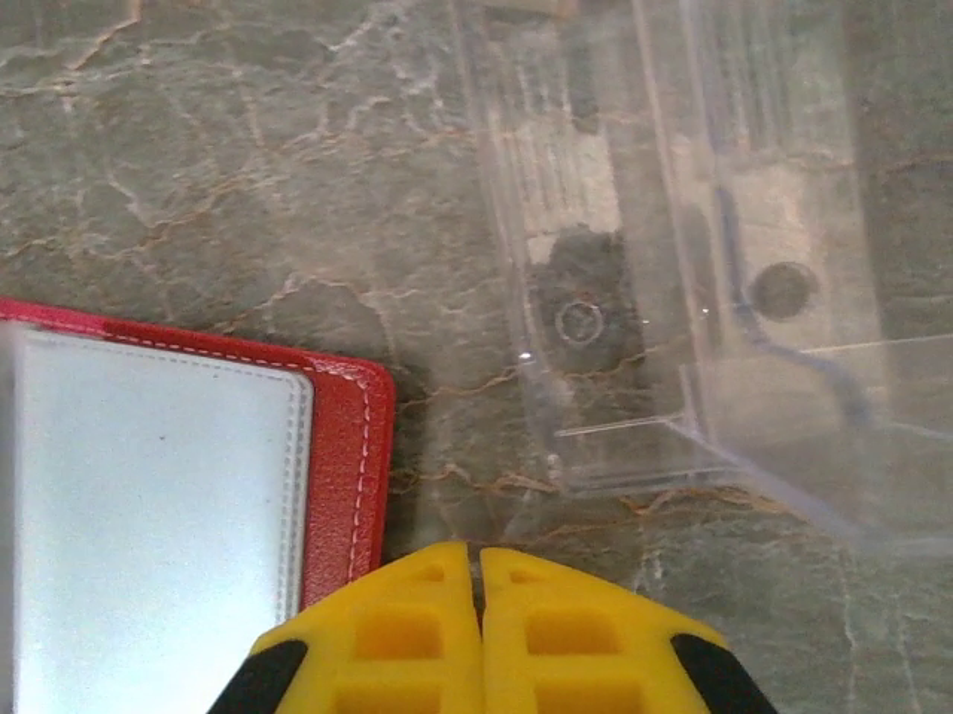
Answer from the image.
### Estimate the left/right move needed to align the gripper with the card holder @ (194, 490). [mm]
51 millimetres left.

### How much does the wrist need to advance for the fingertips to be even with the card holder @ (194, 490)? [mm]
Around 13 millimetres.

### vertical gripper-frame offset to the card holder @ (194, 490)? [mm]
6 millimetres up.

